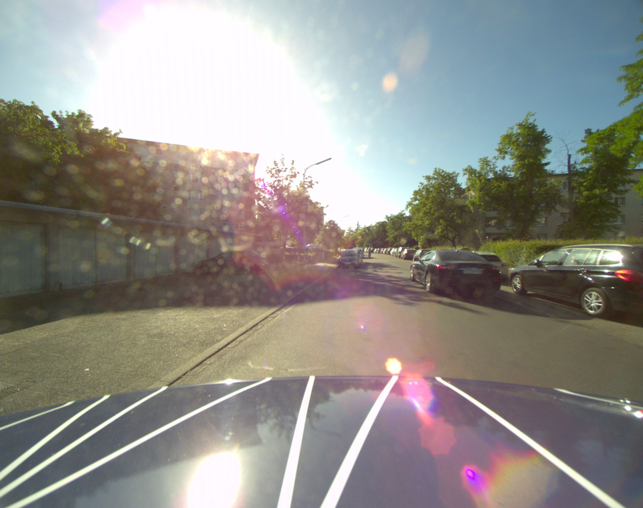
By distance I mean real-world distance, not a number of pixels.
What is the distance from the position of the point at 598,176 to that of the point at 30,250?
141 ft

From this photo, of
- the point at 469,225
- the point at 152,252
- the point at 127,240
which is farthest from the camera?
the point at 469,225

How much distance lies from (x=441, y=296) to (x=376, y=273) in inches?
355

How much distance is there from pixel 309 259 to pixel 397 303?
16.3 metres

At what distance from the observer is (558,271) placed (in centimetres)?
664

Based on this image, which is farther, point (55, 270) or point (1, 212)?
point (55, 270)

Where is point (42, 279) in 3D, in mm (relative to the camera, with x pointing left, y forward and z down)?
(9202, 7712, 834)

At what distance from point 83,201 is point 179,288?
48.8 feet

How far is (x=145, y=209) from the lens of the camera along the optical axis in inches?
1091

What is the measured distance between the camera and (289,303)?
772 centimetres

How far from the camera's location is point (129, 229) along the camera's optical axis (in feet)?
34.6

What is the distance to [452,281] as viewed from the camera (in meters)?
6.32

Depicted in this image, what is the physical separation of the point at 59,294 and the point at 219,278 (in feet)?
20.2

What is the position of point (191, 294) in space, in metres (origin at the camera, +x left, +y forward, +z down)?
(4.64, 8.52, 1.45)

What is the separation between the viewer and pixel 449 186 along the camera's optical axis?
4496 cm

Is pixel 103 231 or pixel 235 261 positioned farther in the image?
pixel 235 261

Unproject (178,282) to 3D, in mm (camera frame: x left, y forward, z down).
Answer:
(6796, 11368, 1368)

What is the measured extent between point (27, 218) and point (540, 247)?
22968 mm

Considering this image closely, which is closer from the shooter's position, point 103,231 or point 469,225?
point 103,231

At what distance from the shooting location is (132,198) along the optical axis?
107ft

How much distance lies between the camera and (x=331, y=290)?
397 inches

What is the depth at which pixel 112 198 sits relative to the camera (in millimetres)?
21673

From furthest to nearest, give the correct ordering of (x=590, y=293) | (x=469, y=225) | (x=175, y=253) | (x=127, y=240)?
(x=469, y=225), (x=175, y=253), (x=127, y=240), (x=590, y=293)
